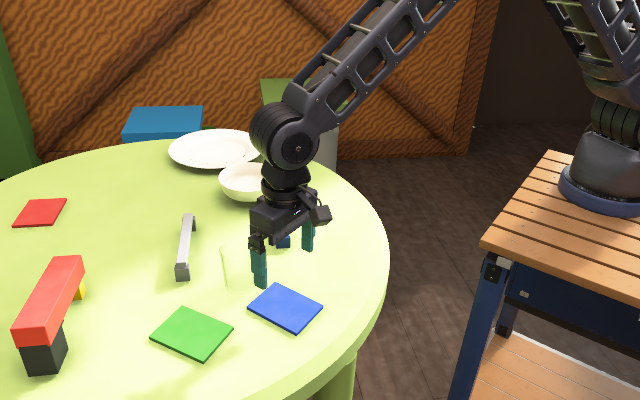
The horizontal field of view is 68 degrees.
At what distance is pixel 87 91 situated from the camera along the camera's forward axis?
2.612 meters

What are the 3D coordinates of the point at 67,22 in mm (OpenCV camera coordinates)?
(-1318, -927, 2467)

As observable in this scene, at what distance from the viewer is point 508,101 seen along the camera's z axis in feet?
12.170

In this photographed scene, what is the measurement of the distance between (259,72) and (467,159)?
1.508 m

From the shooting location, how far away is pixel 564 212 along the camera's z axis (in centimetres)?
105.5

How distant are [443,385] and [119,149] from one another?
4.362 feet

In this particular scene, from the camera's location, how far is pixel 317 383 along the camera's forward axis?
78.8 centimetres

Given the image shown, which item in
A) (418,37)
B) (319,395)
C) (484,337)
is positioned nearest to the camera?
(418,37)

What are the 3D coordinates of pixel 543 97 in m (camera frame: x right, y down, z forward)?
(1.769, -0.811, 3.740)

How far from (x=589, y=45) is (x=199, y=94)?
227.5 cm

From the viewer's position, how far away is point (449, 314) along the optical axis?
1.946 meters

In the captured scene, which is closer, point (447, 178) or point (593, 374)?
point (593, 374)

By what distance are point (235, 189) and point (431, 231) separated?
1.479 metres

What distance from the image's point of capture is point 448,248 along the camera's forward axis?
2.338 meters

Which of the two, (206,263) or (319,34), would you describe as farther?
(319,34)

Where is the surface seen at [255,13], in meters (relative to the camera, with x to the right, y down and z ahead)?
(-0.353, -1.022, 2.588)

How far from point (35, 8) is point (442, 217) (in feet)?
7.816

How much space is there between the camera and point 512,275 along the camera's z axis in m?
1.291

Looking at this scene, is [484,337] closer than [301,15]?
Yes

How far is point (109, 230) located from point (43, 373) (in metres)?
0.401

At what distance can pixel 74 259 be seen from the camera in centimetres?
84.2

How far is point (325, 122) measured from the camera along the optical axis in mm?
643

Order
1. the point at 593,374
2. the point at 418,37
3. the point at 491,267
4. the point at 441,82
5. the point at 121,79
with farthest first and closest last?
1. the point at 441,82
2. the point at 121,79
3. the point at 593,374
4. the point at 491,267
5. the point at 418,37
